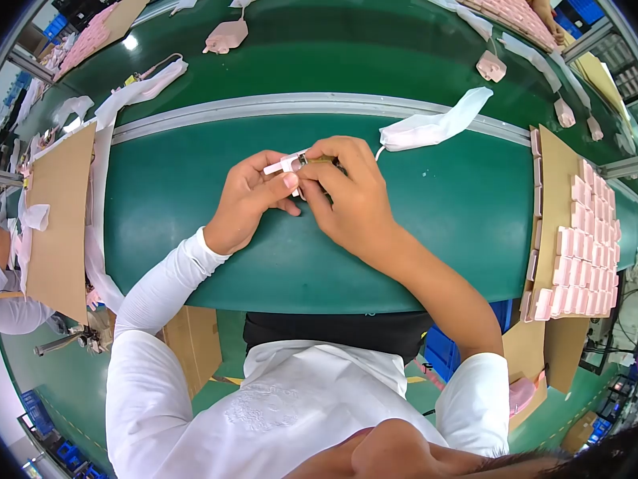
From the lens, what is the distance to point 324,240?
0.342 m

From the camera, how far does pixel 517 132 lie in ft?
1.120

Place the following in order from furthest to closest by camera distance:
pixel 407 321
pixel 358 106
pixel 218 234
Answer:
pixel 407 321 → pixel 358 106 → pixel 218 234

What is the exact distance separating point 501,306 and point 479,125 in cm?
53.2

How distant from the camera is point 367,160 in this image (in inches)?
9.53

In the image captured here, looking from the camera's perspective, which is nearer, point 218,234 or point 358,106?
point 218,234

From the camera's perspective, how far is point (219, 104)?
347mm

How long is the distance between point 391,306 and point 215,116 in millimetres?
405

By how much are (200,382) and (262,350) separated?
626 mm

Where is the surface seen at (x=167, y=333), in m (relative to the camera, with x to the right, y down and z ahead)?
(-0.514, 0.319, 0.668)

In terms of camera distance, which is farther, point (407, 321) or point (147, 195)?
point (407, 321)

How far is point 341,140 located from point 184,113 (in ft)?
1.014

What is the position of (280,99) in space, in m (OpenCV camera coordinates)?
(-0.062, -0.220, 0.338)

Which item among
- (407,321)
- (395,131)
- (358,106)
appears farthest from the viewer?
(407,321)

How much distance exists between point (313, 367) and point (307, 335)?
132 mm

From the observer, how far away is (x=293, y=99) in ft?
1.111

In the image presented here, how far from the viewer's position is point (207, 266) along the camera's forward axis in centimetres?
28.8

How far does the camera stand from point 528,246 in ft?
1.122

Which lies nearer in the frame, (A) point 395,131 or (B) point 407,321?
(A) point 395,131

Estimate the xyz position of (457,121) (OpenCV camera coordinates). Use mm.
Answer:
(215, -183, 302)

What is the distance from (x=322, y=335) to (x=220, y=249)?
31.3 centimetres

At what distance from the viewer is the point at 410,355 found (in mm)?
500

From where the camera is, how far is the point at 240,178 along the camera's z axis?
0.877ft
